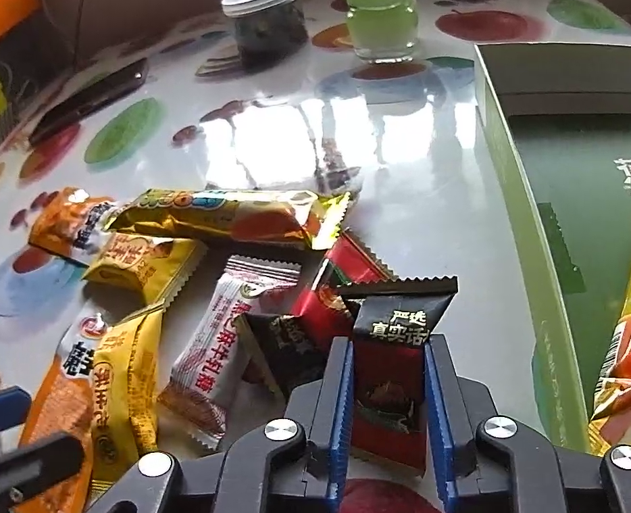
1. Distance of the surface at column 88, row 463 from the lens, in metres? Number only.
0.140
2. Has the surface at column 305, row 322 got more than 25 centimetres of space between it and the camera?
No.
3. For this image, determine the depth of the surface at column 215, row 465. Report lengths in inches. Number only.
3.0
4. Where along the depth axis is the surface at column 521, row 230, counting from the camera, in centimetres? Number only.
14.2
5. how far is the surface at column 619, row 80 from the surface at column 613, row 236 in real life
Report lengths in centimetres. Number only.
12.3
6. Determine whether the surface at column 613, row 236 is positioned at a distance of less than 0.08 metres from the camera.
No.
